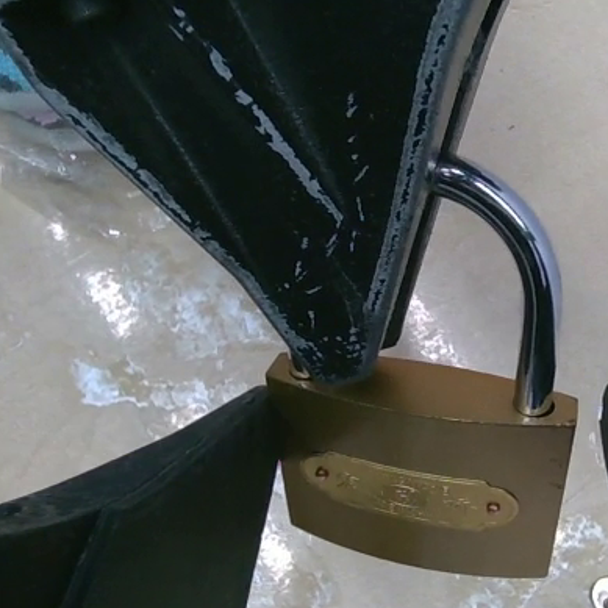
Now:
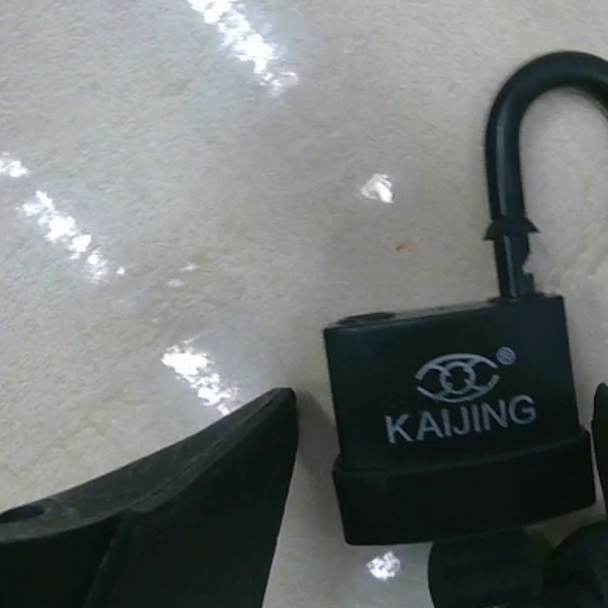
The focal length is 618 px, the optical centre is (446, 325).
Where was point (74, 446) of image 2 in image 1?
out of view
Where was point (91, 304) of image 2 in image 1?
out of view
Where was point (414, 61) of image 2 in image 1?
out of view
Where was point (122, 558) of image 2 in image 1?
on the gripper
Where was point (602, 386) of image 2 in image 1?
on the gripper
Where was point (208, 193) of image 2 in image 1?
out of view
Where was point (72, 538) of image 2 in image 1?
on the gripper
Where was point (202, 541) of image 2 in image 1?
on the gripper
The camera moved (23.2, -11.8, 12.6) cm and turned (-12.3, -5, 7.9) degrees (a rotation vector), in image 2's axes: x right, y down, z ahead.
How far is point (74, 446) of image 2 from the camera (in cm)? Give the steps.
Match in image 1: out of view, so can't triangulate
Depth ≈ 15.2 cm
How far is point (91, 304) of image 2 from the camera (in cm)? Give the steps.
Match in image 1: out of view, so can't triangulate
Depth ≈ 14.6 cm
